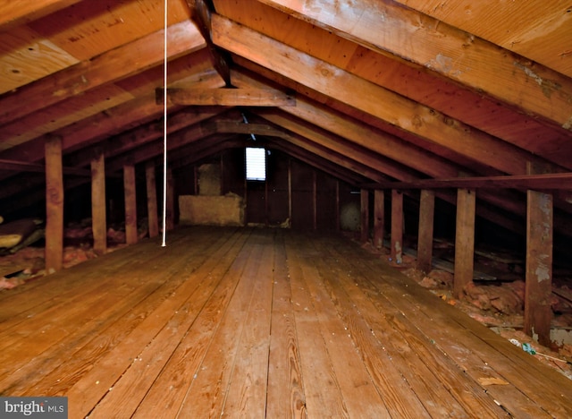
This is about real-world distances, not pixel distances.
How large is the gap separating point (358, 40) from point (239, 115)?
3.58 m

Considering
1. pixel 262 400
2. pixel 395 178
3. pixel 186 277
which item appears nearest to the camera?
pixel 262 400

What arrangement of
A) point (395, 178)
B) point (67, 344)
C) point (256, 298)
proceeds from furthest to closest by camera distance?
point (395, 178) → point (256, 298) → point (67, 344)

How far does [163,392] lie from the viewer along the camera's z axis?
111cm

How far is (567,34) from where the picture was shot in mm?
1051

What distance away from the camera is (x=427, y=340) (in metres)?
1.58

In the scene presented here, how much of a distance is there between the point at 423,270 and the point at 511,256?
7.77 ft

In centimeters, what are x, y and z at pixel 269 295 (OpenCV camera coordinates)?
(-14, 72, 226)

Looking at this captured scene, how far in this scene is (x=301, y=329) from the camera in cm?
167

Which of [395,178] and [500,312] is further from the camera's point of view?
[395,178]

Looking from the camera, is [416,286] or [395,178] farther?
[395,178]

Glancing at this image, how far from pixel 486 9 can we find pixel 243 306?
2125mm

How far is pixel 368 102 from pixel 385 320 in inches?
66.7

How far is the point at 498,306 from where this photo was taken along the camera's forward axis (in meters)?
2.80

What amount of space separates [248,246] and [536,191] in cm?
349

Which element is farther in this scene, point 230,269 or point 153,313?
point 230,269

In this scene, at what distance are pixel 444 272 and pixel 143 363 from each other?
3700mm

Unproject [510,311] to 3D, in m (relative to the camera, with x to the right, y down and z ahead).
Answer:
(2.36, 1.06, 2.82)

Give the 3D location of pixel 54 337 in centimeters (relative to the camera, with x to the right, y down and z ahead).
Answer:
(-131, 72, 153)

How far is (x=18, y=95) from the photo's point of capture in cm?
222

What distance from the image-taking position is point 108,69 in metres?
2.21

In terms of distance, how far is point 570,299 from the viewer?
2.99 meters

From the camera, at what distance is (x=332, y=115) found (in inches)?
119
